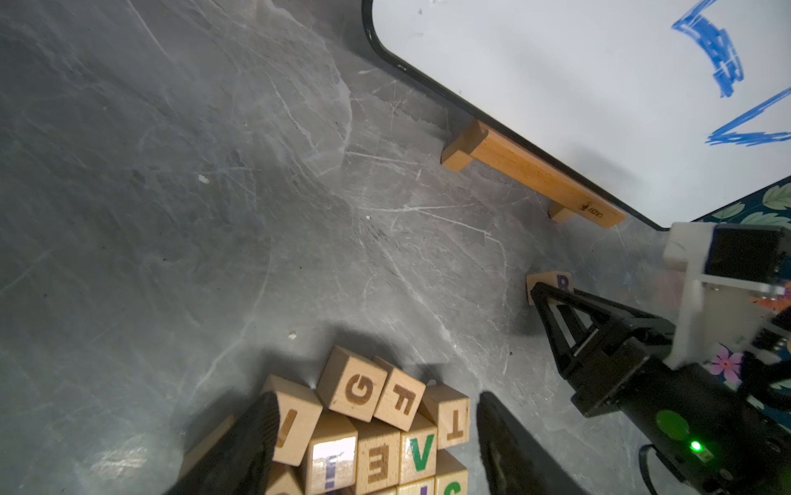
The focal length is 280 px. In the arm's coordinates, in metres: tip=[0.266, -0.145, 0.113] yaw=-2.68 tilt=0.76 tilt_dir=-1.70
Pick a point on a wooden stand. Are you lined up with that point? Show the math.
Wooden stand: pixel (482, 143)
Spot straight below the gripper: (311, 350)
Error right in the image ≈ 0.099 m
Error up in the image ≈ 0.133 m
Image right, in the arm's axes = (cos(yaw), sin(yaw)) = (cos(-2.68), sin(-2.68)) = (-0.895, -0.445)
Image up, in the arm's axes = (-sin(yaw), cos(yaw)) = (0.445, -0.895)
Move = error right × image right + error up × image up = 0.099 × (-0.895, -0.445) + 0.133 × (0.445, -0.895) = (-0.029, -0.163) m
New position = tip + move = (0.266, -0.145) + (-0.029, -0.163) = (0.237, -0.308) m
Length of the move = √((-0.029)² + (-0.163)²) = 0.166 m
Lined up (within 0.02 m)? 0.166 ≥ 0.02, so no
